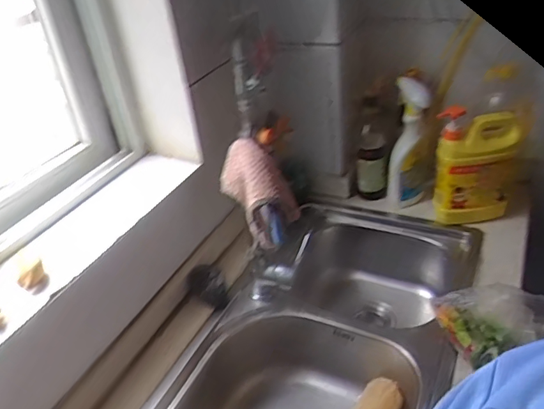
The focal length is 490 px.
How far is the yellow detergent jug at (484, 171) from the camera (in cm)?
95.4
